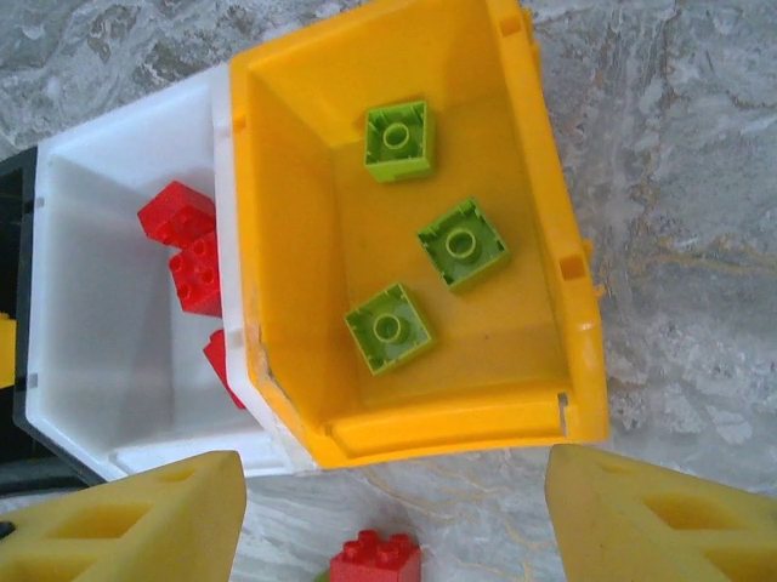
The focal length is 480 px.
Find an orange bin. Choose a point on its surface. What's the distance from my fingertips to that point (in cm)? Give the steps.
Where the fingertips would meet: pixel (395, 470), depth ≈ 9.3 cm
Orange bin: pixel (511, 376), depth ≈ 21.5 cm
Forward = object depth - fingertip depth = 21.5 - 9.3 = 12.2 cm
Right of the fingertips ≈ 5.4 cm
Down from the fingertips ≈ 0.3 cm
Straight-line distance = √(forward² + right² + down²) = √(12.2² + 5.4² + 0.3²) = 13.3 cm
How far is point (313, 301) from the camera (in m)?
0.21
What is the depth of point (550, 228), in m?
0.15
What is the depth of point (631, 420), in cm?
19.8
